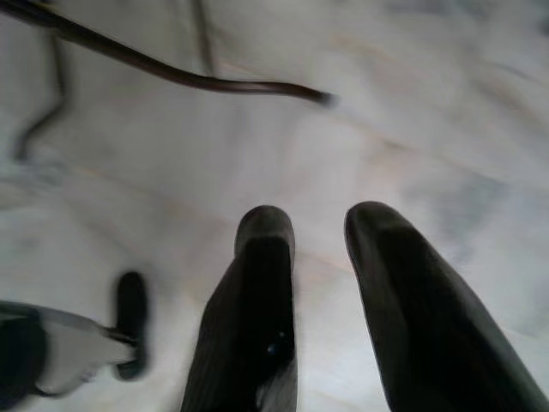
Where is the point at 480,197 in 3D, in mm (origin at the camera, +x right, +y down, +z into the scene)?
(387, -10, 649)

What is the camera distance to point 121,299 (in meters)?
0.634

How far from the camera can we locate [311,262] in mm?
638

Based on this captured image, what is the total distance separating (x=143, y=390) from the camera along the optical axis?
64.6cm

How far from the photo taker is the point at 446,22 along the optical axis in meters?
0.759

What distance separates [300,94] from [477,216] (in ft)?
1.345

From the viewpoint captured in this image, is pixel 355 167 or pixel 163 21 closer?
pixel 355 167

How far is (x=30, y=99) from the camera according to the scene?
0.780 metres

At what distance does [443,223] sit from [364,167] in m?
0.177

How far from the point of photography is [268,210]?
94 millimetres

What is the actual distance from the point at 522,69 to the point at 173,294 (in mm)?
866

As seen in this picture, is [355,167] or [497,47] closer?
[355,167]

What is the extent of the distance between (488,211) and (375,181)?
0.217 m

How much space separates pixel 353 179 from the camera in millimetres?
649

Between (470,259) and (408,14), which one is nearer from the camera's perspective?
(470,259)

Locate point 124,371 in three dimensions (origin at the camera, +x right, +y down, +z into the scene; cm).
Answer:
(-26.2, 29.3, 60.0)

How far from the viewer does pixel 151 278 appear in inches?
26.28
